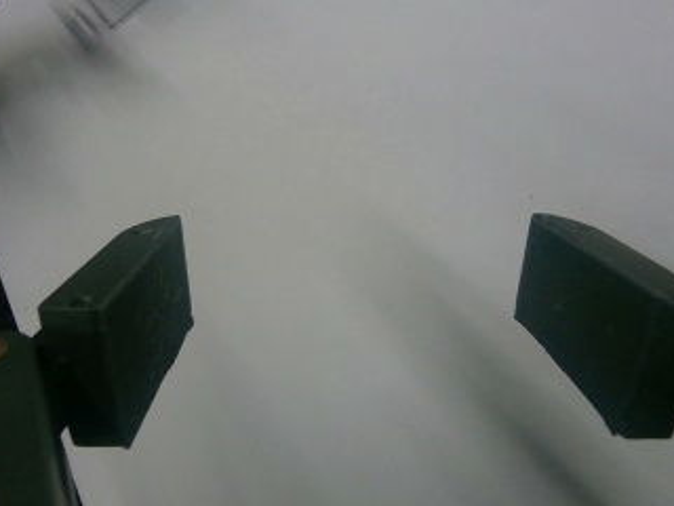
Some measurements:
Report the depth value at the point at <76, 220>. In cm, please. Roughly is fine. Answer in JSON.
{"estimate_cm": 24}
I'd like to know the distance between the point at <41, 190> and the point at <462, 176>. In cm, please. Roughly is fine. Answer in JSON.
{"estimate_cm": 24}
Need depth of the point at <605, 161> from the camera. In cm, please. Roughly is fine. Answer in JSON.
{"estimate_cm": 16}
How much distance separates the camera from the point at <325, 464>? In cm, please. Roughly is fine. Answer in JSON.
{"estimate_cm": 14}
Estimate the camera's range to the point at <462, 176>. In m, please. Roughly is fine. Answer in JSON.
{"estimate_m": 0.17}
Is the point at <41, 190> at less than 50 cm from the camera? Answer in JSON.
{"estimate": true}
